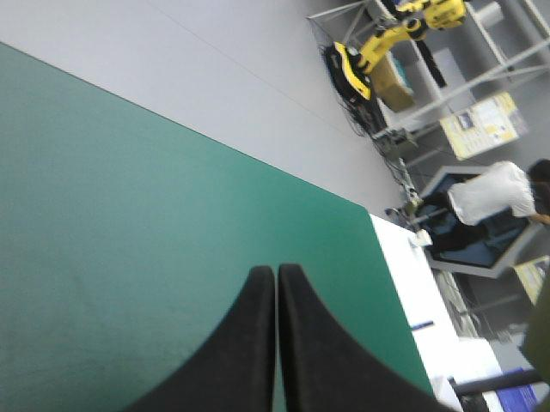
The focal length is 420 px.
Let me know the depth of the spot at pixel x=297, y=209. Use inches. It's about 32.0 in away.
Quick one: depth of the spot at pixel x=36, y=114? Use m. Estimated at 0.445 m.
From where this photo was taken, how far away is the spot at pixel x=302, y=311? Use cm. About 9.0 cm.
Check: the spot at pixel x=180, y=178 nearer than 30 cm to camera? no
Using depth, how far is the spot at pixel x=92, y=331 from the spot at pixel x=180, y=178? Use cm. Roughly 24.0 cm in a straight line.
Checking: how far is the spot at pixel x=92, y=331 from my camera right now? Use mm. Approximately 389 mm.
